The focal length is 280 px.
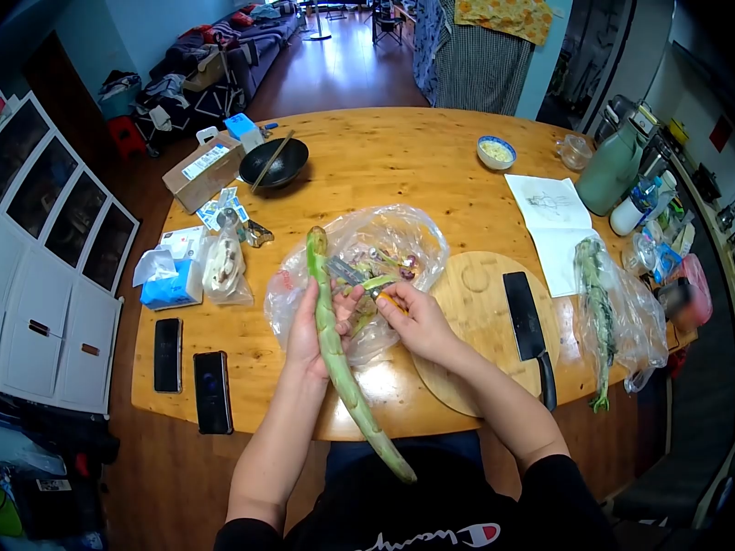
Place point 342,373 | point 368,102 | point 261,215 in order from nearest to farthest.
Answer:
point 342,373
point 261,215
point 368,102

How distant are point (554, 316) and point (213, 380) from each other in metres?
0.703

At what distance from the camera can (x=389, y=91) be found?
2170 mm

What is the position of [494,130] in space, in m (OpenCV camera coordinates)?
(0.433, -0.490, 0.795)

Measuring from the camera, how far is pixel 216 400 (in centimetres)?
43.8

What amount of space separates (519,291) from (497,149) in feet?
1.372

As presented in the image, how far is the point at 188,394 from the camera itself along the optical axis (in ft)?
1.462

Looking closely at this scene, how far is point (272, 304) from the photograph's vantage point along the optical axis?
438mm

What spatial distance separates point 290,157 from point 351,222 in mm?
276

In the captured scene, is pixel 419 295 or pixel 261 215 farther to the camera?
pixel 261 215

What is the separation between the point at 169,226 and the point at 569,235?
106.8 centimetres

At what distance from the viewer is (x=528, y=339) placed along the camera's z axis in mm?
472

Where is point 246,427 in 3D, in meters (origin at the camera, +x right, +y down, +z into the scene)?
(-0.218, 0.279, 0.431)

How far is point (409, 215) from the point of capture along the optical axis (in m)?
0.495

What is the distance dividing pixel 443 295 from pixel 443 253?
0.105 m

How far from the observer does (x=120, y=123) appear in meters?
1.359

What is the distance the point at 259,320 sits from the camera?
0.519m

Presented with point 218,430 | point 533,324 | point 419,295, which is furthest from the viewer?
point 533,324

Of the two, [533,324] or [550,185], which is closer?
[533,324]

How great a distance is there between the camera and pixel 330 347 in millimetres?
326

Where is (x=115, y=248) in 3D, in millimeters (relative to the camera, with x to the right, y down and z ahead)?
(-1590, -194, 1258)

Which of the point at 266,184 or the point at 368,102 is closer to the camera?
the point at 266,184

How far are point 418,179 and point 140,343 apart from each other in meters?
0.788
